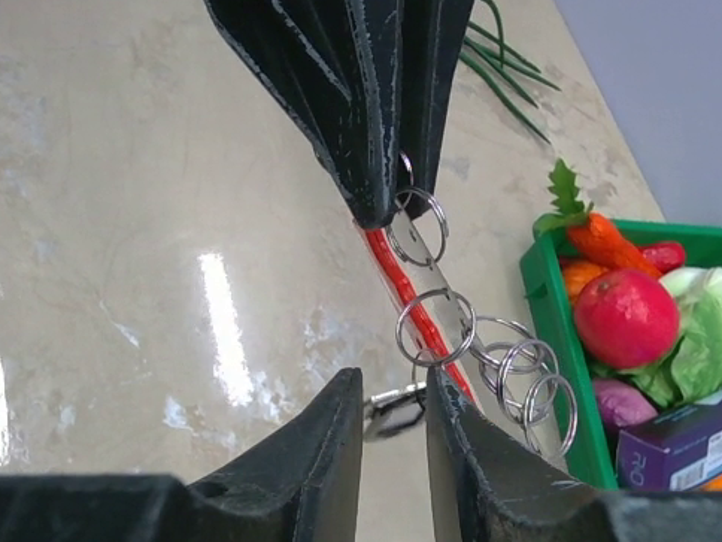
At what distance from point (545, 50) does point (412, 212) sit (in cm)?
66.7

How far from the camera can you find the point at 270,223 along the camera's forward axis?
20.38 inches

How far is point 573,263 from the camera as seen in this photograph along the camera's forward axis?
53.0 centimetres

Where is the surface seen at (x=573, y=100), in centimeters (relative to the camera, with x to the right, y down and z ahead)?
(26.1, -20.8, 71.6)

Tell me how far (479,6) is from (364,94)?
67.9 centimetres

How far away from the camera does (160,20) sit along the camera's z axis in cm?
58.8

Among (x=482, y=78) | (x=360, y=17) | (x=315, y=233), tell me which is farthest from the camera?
(x=482, y=78)

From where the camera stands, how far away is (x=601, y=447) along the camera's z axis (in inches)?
17.03

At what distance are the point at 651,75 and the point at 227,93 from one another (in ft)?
1.567

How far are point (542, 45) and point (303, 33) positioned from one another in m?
0.679

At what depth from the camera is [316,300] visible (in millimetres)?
496

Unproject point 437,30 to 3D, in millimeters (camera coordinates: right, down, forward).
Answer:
(19, -60, 148)

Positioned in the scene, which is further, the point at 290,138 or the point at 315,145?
the point at 290,138

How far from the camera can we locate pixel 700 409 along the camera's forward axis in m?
0.435

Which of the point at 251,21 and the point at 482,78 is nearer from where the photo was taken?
the point at 251,21

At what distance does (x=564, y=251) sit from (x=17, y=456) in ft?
1.519

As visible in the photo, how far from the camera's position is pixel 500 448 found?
0.089 m

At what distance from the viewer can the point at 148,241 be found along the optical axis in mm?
480

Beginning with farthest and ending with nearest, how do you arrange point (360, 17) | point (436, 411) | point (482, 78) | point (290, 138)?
point (482, 78), point (290, 138), point (360, 17), point (436, 411)

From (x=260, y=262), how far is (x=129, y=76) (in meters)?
0.212

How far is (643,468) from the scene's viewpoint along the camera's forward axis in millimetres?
400

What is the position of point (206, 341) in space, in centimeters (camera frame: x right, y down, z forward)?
(-11.8, 5.4, 45.4)

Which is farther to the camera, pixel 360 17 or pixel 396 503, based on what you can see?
pixel 396 503
